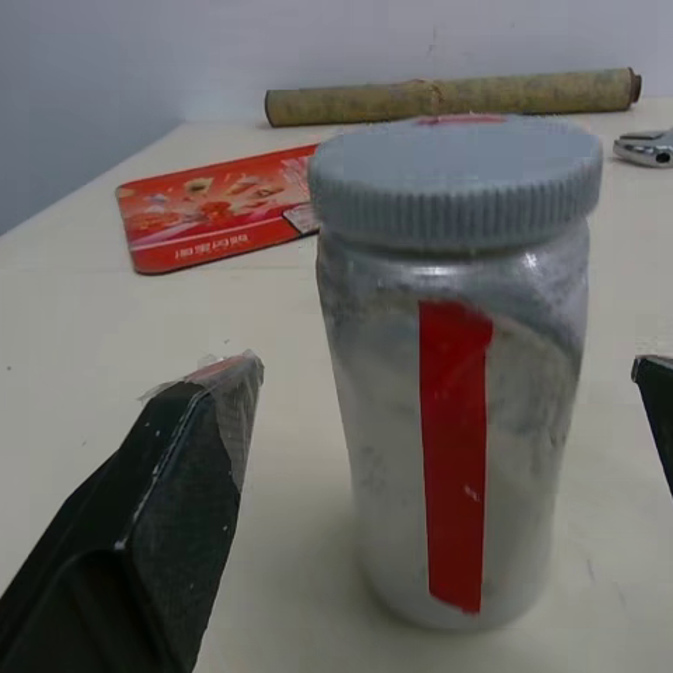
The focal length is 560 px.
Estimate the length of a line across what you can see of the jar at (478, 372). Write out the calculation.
True size: about 4.5 cm
Endpoints: (334, 372), (578, 372)
Apparent size = 578 - 334 = 244 px
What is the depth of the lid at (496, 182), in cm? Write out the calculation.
True size: about 4.0 cm
Endpoints: (309, 182), (599, 182)
Apparent size = 599 - 309 = 290 px
Depth = focal length * true size / apparent size = 560 * 4.0 / 290 = 7.7 cm
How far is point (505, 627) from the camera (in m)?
0.136
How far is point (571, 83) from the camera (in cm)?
60.2
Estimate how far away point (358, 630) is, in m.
0.135
